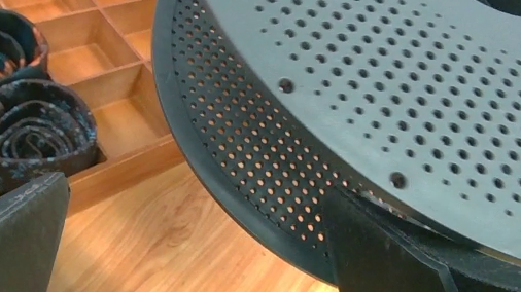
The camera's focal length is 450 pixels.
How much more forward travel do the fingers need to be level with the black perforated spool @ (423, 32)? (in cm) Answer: 1 centimeter along the approach axis.
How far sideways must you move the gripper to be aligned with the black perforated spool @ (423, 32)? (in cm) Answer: About 6 centimeters to the right.
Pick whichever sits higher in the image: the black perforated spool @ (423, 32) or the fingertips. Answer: The black perforated spool @ (423, 32) is higher in the image.
